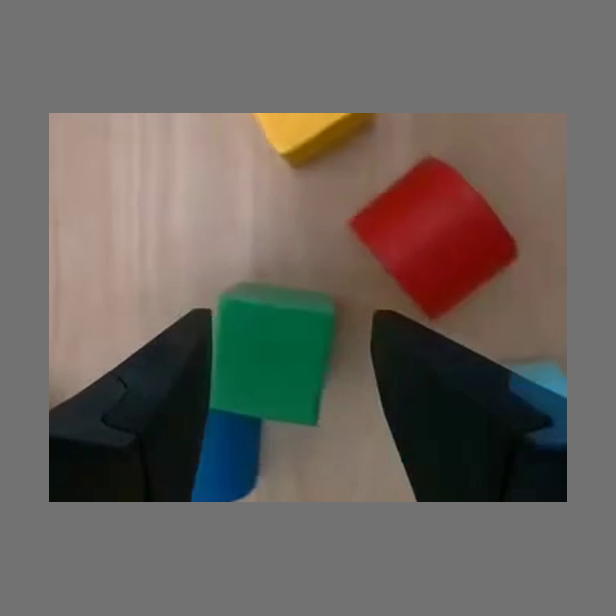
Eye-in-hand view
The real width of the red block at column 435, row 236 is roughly 3.0 centimetres.
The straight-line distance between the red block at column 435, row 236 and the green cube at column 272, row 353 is 5.1 centimetres.
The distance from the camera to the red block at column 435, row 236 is 12.6 centimetres.
